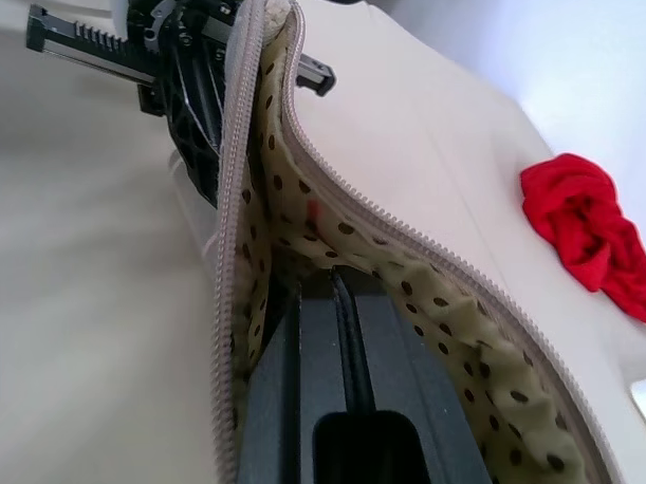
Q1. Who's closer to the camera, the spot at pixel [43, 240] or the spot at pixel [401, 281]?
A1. the spot at pixel [401, 281]

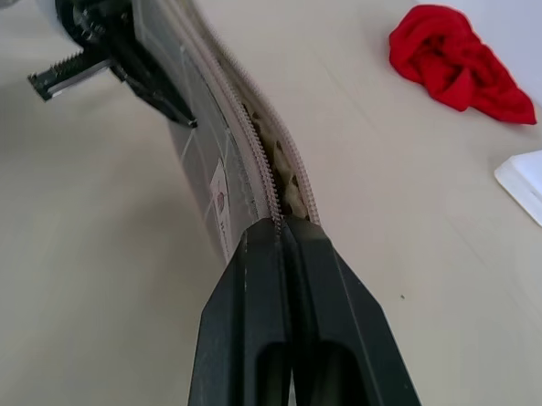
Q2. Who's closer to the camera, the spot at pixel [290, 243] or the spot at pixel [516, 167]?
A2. the spot at pixel [290, 243]

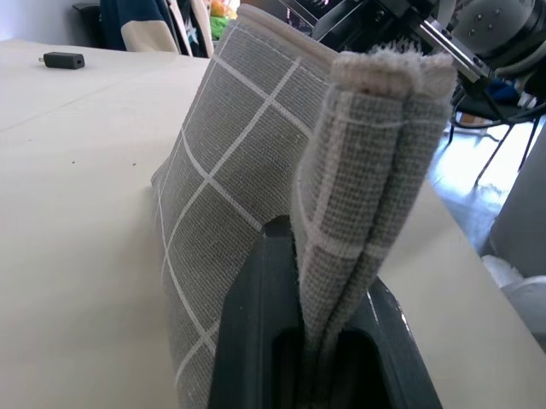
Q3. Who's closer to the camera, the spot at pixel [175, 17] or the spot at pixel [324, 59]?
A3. the spot at pixel [324, 59]

